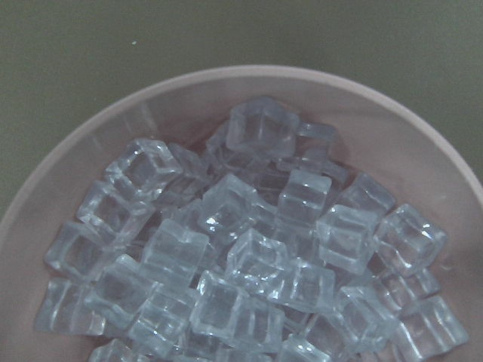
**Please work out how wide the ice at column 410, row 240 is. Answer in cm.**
About 3.0cm.

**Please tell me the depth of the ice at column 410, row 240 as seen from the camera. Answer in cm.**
I'd say 17.0cm.

